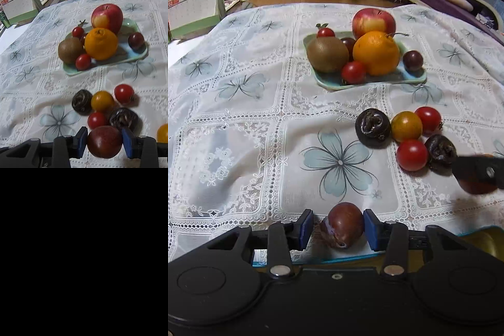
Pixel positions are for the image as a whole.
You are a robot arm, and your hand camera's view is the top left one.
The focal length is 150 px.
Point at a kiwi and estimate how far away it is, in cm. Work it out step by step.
Position in the image: (70, 50)
Opposite edges: (61, 60), (80, 39)
Span in the image = sqrt((80 - 61)^2 + (60 - 39)^2) = 28 px
True span: about 6.2 cm
Depth = focal length * true span / span in the image = 150 * 6.2 / 28 = 33.2 cm
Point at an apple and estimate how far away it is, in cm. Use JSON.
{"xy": [107, 17], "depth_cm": 29.1}
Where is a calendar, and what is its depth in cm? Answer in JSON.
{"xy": [18, 7], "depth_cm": 67.5}
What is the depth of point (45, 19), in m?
0.550
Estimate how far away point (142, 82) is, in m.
0.264
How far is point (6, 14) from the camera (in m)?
0.711
